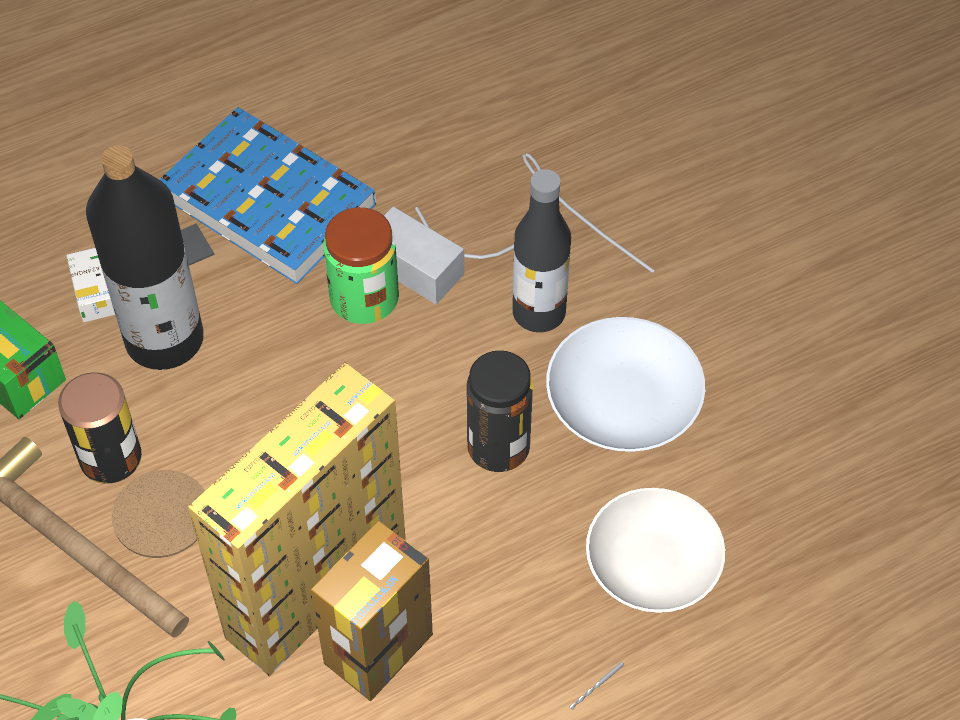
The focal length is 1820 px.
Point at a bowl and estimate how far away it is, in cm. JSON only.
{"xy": [625, 384], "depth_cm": 197.1}
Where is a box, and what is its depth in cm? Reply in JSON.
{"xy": [298, 512], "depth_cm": 161.4}
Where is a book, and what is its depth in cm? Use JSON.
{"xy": [264, 192], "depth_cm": 208.5}
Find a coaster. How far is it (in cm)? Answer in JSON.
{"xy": [156, 513], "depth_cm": 188.5}
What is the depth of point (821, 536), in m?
1.875
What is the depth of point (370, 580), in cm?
166.0
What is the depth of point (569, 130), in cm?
217.1
